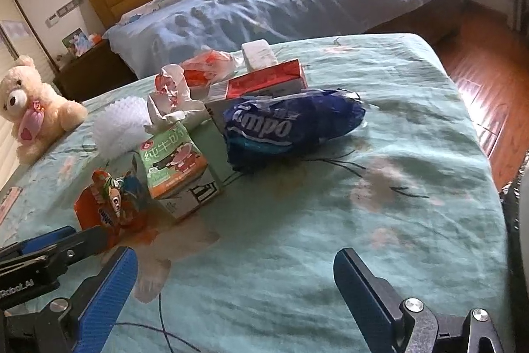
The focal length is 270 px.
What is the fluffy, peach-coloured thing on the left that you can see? A teddy bear
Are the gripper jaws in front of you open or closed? Your gripper jaws are wide open.
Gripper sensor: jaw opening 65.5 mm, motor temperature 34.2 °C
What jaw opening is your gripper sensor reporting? My gripper sensor reports a jaw opening of 65.5 mm.
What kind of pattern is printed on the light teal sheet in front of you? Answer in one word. Floral
What would you say the width of the blue packet located at <289, 127> is? 4.2cm.
